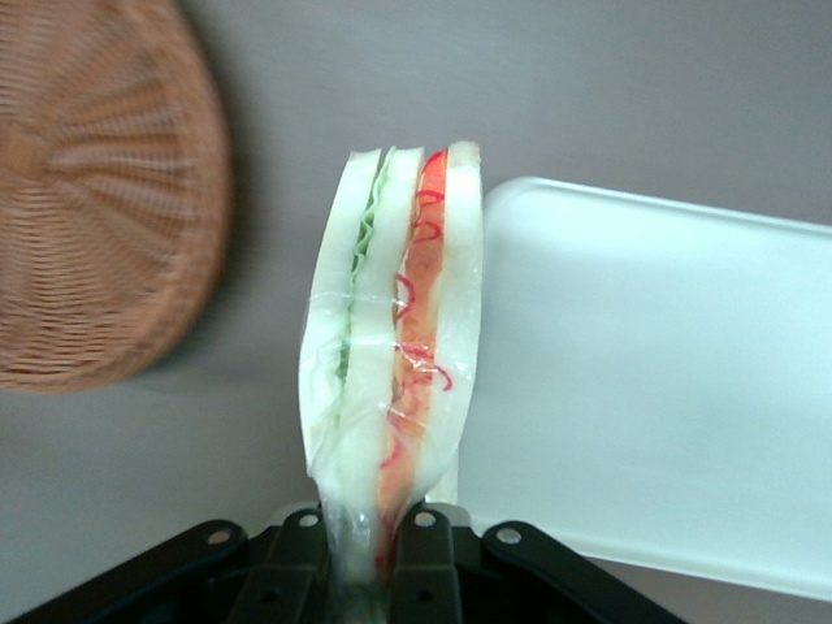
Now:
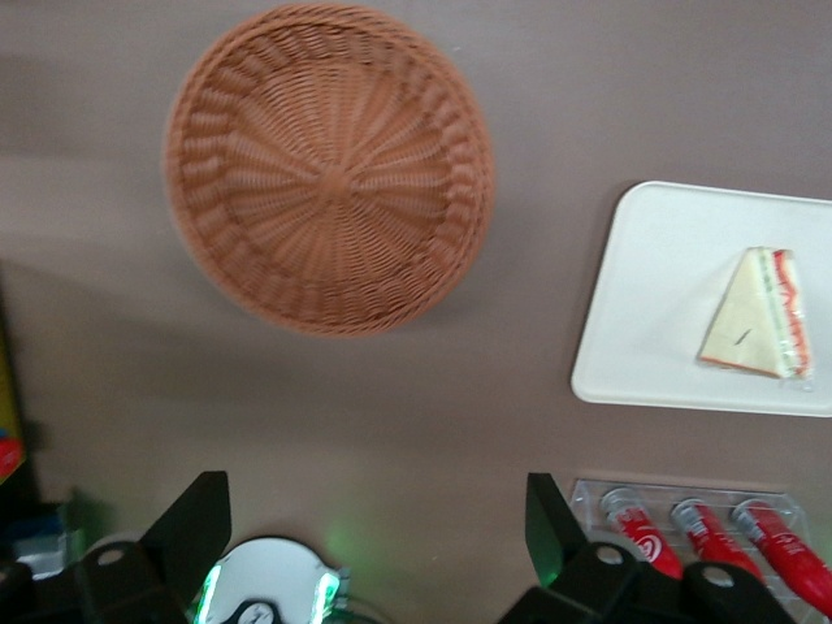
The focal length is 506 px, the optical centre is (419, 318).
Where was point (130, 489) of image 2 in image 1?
out of view
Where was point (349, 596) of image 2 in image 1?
out of view
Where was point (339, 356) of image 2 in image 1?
[82, 420]
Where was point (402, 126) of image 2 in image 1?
[108, 66]
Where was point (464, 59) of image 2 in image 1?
out of view
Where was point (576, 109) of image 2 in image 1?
[401, 53]
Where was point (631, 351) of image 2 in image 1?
[523, 459]
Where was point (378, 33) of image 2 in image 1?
out of view
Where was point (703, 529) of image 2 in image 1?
out of view
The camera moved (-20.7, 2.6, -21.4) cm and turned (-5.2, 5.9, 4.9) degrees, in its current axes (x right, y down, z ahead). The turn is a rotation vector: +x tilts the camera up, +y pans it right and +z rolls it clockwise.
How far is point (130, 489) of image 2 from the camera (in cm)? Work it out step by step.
In image 1: out of view, so can't triangulate
Estimated depth: about 65.2 cm
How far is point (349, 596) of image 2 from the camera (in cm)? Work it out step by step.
In image 1: out of view, so can't triangulate
Estimated depth: about 75.1 cm
